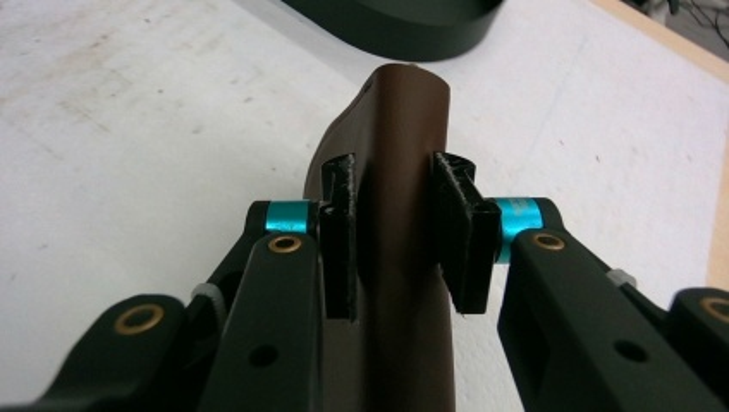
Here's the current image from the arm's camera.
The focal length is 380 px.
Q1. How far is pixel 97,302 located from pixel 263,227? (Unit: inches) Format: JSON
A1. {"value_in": 4.2}

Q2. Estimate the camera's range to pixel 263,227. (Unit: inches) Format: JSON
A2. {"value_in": 3.4}

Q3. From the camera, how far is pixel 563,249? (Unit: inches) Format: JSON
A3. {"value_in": 2.9}

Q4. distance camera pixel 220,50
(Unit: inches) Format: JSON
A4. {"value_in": 8.5}

